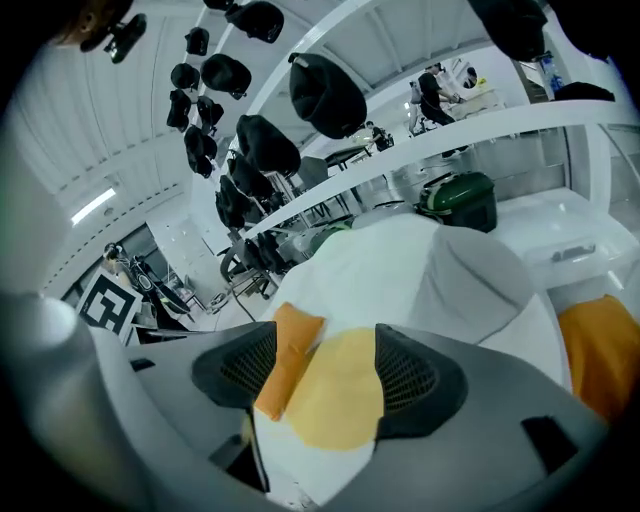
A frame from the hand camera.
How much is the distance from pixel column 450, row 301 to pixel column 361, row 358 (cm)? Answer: 26 cm
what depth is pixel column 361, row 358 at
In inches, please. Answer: 14 in
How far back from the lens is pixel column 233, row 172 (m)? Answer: 0.52 m
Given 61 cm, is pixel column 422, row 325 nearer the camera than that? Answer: Yes
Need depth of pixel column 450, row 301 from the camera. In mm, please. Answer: 262 mm
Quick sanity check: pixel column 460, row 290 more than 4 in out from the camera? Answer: Yes
